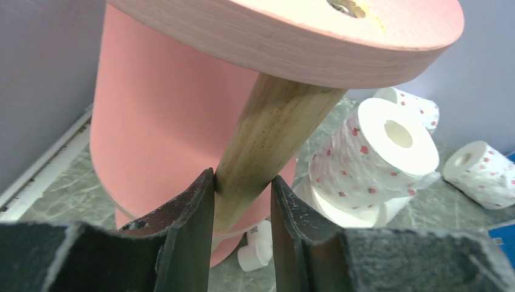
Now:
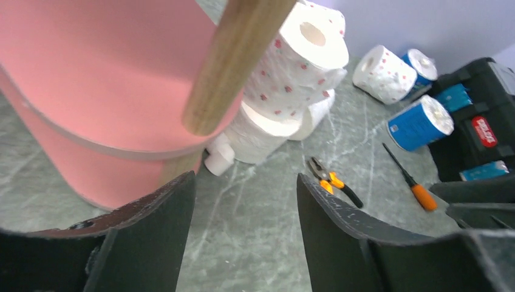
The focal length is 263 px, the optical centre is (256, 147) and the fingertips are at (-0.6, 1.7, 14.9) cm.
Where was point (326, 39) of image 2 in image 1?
[413, 140]
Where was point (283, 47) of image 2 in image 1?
[370, 154]
